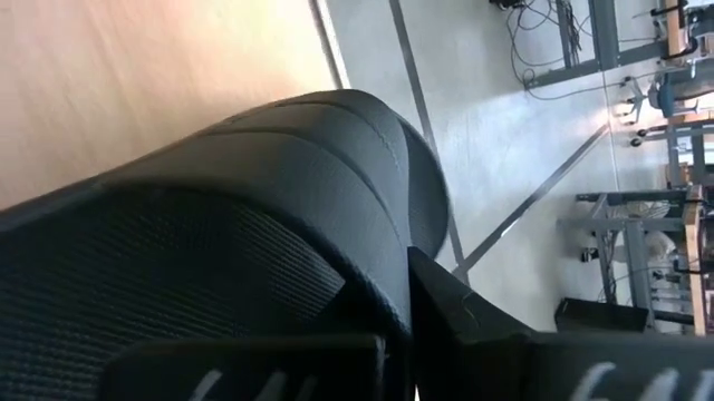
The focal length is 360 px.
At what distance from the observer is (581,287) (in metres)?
3.480

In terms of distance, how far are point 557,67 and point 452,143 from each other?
1.585 m

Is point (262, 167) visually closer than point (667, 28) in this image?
Yes

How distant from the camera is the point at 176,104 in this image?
11.6 centimetres

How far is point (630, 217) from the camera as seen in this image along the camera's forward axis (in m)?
2.950

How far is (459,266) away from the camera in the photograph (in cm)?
206.9

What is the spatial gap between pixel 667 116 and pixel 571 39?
3.301m

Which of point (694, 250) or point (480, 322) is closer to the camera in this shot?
point (480, 322)

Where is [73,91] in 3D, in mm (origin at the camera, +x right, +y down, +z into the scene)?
(-79, -30, 97)

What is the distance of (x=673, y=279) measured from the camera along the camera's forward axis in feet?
9.424

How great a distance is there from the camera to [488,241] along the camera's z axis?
230.6 cm

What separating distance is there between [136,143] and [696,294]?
371.7 centimetres

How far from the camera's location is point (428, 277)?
0.082 m

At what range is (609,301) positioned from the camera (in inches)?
122.41

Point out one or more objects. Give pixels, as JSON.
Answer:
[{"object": "broad strap", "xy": [301, 145]}]

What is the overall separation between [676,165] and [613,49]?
11.490ft

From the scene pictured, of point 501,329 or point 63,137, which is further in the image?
point 63,137

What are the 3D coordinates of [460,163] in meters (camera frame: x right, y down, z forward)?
(0.558, -0.225, 2.109)
